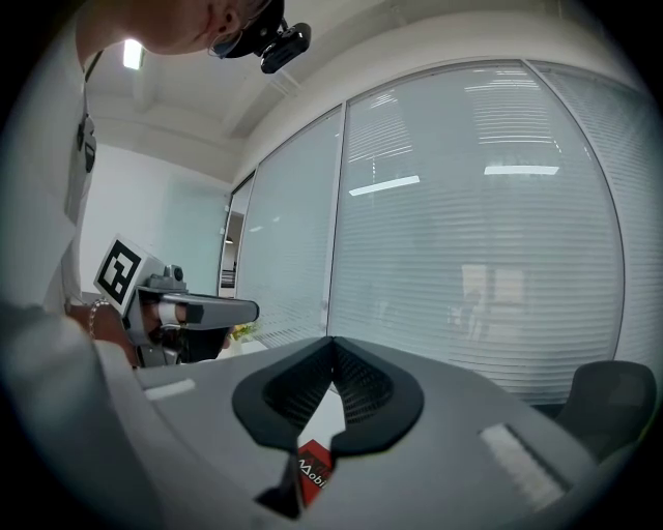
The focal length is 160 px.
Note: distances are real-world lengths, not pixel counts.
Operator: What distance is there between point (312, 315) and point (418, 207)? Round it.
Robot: about 62 centimeters
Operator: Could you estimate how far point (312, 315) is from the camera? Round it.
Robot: about 70 centimeters
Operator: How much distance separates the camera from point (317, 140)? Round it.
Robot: about 92 centimeters
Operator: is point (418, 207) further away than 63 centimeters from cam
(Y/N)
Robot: N
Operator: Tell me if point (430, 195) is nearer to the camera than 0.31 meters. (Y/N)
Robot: N
